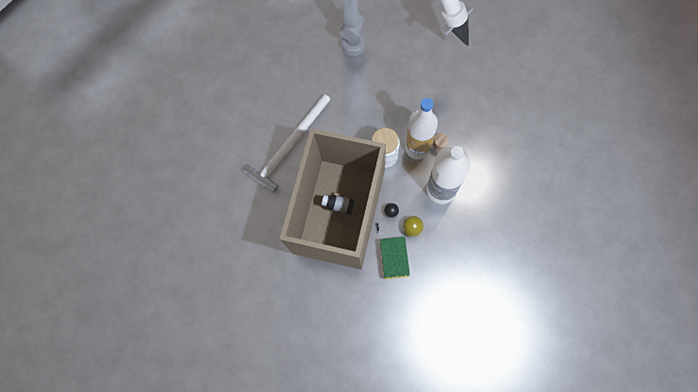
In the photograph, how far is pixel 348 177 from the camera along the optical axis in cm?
155.9

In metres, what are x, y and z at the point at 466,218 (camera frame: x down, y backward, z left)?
(0.063, -1.511, -0.337)

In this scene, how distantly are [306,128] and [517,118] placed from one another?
638 millimetres

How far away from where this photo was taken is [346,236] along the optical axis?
1.511m

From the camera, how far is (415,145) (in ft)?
4.812

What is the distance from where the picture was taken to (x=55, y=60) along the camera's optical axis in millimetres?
1718

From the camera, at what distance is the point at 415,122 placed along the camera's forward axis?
136.9 centimetres

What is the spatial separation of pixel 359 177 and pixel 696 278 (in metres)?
0.970

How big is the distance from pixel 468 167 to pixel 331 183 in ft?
1.417

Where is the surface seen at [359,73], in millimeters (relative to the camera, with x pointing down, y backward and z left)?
(-382, -1652, -34)

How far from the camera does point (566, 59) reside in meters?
1.630

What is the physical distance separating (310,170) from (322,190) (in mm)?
132

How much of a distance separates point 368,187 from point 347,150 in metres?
0.164

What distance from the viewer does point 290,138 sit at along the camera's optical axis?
1579mm

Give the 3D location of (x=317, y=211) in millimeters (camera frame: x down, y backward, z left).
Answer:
(45, -1536, 91)

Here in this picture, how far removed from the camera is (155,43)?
5.633 feet

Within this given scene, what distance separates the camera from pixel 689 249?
145.5cm

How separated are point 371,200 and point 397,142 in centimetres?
22.2
